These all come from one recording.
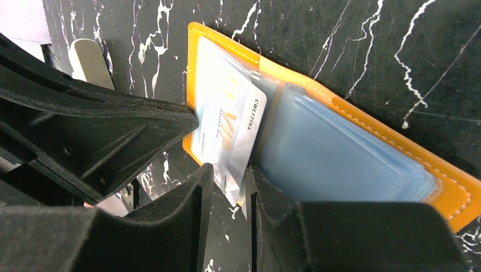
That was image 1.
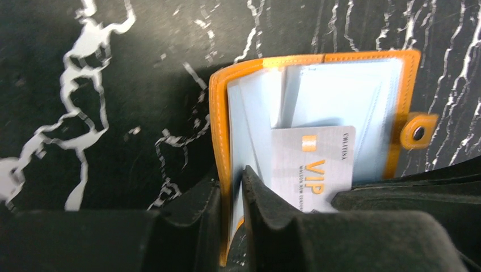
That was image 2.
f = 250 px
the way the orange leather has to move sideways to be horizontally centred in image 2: left.
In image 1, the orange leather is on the right.
